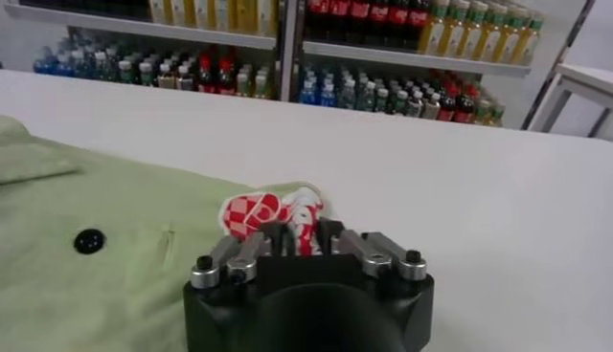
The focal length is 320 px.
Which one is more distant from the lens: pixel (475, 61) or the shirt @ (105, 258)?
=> I think pixel (475, 61).
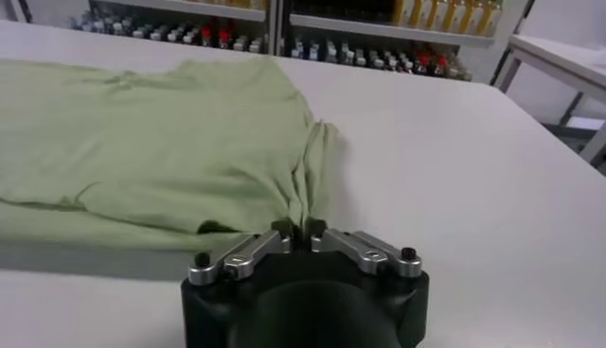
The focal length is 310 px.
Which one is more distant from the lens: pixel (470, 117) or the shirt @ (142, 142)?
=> I think pixel (470, 117).
